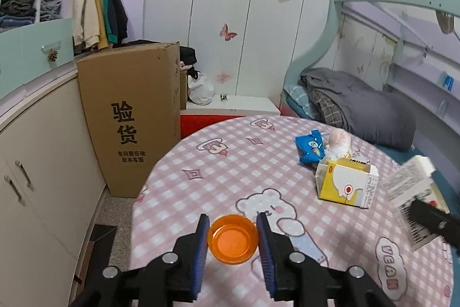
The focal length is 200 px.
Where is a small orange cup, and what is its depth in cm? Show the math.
Location: (233, 240)
Opposite edges: (233, 213), (233, 265)
Apparent size = 265 − 213 = 52 px
Physical size ≈ 3.1 cm
Distance from the camera = focal length × physical size ÷ apparent size = 200 × 3.1 ÷ 52 = 11.9 cm
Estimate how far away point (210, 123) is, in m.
1.275
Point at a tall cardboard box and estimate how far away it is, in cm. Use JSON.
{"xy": [132, 114], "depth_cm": 79.2}
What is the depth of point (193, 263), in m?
0.078
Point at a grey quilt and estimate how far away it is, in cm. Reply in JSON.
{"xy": [360, 105], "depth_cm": 96.6}
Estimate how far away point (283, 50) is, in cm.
130.6
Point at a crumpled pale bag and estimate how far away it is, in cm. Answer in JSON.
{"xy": [339, 144], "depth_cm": 31.9}
